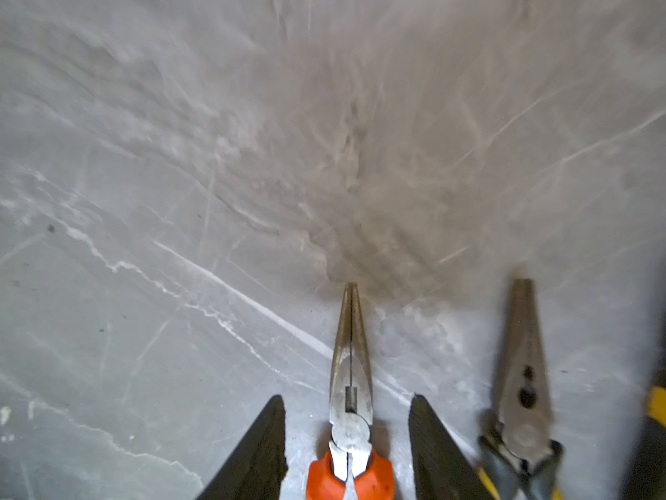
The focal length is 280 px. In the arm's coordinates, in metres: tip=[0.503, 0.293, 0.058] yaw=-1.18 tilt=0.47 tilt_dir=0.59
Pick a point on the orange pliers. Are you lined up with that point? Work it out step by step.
Orange pliers: at (349, 347)
Where the gripper would land: (350, 373)
Offset right in the picture ≈ -0.001 m
Offset up in the picture ≈ 0.011 m
Picture right, in the arm's axes = (cos(yaw), sin(yaw)) = (cos(-1.18), sin(-1.18)) = (0.381, -0.925)
Picture up, in the arm's axes = (-sin(yaw), cos(yaw)) = (0.925, 0.381)
Move = offset right × picture right + offset up × picture up = -0.001 × (0.381, -0.925) + 0.011 × (0.925, 0.381) = (0.010, 0.005) m
New position = tip + move = (0.503, 0.293) + (0.010, 0.005) = (0.513, 0.298) m
Length of the move = √(0.010² + 0.005²) = 0.011 m
Lined up (within 0.02 m)? 0.011 < 0.02, so yes
